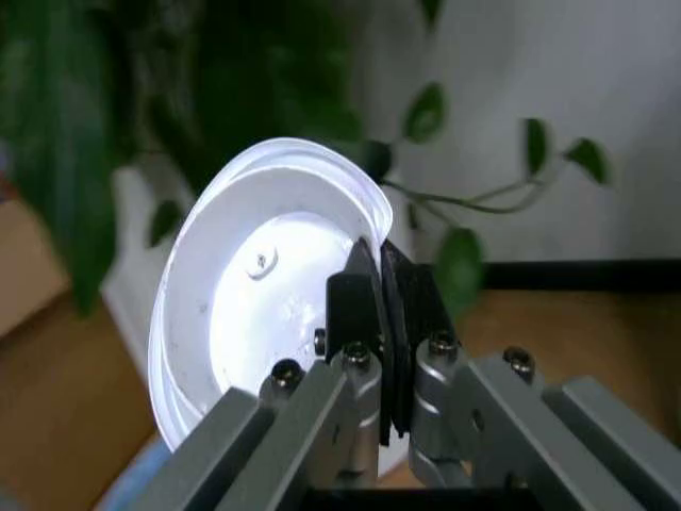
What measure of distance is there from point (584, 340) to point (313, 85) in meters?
0.711

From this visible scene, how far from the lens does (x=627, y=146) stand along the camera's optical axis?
0.677 meters

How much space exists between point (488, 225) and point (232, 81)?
2.408 feet

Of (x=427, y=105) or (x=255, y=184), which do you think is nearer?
(x=255, y=184)

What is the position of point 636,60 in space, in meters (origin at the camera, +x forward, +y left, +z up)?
(0.623, -0.541, 0.269)

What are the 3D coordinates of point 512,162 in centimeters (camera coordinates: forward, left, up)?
(79.0, -39.8, 16.4)

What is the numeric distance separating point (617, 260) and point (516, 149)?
0.293m

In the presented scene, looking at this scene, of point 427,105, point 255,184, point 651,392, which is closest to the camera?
point 255,184

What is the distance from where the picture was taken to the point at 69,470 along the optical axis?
0.791 metres

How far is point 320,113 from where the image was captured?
1.030 feet

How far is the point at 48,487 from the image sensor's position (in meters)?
0.759

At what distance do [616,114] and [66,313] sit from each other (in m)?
1.200

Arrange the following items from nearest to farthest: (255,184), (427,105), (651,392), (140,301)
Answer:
1. (255,184)
2. (427,105)
3. (651,392)
4. (140,301)

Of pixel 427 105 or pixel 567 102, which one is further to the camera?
pixel 567 102

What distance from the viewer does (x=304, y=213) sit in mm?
153

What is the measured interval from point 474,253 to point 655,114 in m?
0.530

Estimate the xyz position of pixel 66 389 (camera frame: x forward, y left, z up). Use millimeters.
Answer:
(780, 624, -225)

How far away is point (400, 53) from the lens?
32.04 inches

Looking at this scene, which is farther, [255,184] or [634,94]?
[634,94]

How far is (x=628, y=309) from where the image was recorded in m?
0.730

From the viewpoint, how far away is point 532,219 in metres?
0.817

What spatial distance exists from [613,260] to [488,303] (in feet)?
0.889

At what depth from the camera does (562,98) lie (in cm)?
69.7
